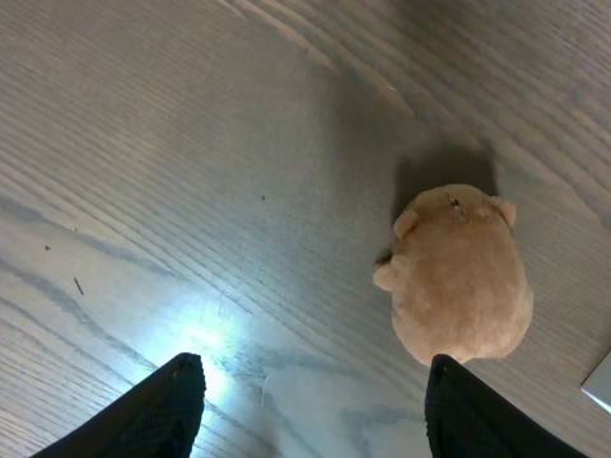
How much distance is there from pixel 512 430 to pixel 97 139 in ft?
0.999

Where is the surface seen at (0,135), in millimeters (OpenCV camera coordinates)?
(-213, -65, 288)

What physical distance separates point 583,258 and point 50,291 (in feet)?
1.279

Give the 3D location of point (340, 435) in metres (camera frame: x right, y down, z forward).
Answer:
(0.026, 0.153, 0.305)

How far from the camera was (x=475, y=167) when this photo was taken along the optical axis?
0.298 metres

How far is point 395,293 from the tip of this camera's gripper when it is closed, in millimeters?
164

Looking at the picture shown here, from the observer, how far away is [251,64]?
291 millimetres

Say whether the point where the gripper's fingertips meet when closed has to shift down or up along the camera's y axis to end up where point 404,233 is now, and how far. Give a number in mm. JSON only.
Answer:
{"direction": "up", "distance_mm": 31}

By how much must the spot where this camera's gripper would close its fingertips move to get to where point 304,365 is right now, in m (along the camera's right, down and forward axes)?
(0.000, 0.066, 0.207)

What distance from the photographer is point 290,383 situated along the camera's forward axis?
30.2cm

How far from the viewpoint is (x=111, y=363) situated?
0.298 meters

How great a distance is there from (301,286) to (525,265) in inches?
6.53

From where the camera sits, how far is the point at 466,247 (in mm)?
219

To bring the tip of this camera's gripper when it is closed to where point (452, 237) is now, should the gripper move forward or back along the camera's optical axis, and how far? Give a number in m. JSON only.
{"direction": "forward", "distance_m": 0.128}

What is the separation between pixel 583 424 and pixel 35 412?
0.409m

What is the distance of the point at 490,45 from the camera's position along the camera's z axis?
29.4 cm

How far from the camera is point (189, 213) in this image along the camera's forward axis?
11.59 inches

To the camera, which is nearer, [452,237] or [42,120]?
[452,237]

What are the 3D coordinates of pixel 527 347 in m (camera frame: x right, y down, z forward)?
(0.166, 0.089, 0.306)

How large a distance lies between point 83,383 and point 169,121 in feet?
0.653

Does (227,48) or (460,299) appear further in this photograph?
(227,48)

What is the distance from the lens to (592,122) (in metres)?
0.299

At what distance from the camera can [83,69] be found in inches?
11.33

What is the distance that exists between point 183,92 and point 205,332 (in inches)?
6.76

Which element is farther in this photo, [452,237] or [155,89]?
[155,89]
